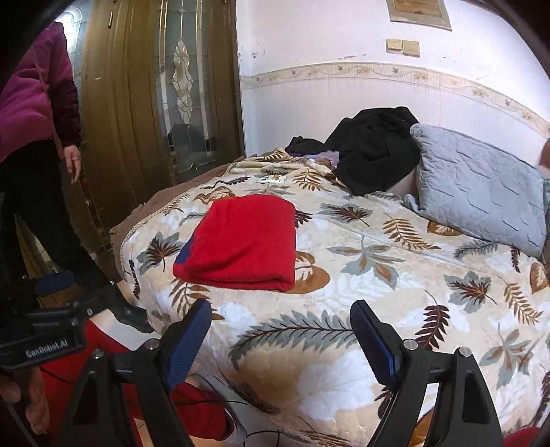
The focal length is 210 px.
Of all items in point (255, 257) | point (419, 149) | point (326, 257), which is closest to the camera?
point (255, 257)

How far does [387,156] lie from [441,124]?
0.431 metres

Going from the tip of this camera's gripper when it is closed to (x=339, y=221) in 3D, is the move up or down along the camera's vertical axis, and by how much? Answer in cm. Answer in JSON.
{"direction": "up", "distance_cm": 8.8}

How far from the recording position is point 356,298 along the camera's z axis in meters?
0.321

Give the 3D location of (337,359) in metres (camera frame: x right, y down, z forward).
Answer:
(0.076, 0.151, 0.237)

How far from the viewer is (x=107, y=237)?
2.783ft

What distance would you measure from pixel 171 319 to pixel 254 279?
20.7 centimetres

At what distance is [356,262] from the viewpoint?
39.9cm

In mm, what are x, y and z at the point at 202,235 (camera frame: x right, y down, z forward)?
(-136, -12, 364)

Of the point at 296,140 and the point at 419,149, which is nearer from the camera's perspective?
the point at 419,149

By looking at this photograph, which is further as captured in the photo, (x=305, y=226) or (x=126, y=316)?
(x=126, y=316)

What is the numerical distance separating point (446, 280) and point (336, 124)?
0.971 meters

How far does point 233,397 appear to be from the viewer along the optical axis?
20.21 inches

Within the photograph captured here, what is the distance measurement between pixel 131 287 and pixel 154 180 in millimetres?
669

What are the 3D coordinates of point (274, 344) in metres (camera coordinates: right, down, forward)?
(-0.006, 0.140, 0.264)

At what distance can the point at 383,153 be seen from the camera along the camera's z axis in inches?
25.15

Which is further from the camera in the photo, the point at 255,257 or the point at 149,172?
the point at 149,172

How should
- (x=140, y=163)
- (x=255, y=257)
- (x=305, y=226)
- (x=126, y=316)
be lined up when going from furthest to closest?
(x=140, y=163) → (x=126, y=316) → (x=305, y=226) → (x=255, y=257)

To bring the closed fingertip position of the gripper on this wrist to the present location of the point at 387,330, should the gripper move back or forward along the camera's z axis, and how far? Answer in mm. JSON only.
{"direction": "back", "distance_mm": 50}

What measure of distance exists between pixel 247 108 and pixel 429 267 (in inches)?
55.21

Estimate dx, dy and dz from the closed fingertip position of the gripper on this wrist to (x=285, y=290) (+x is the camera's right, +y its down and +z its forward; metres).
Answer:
(0.010, 0.040, 0.203)

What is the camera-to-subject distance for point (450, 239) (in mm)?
441

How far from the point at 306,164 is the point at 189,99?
2.661 feet

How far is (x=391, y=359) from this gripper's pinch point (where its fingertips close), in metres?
0.078

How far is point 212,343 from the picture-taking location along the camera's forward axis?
29.2 centimetres

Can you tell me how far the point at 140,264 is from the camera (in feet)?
1.391

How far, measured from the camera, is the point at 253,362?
0.253 metres
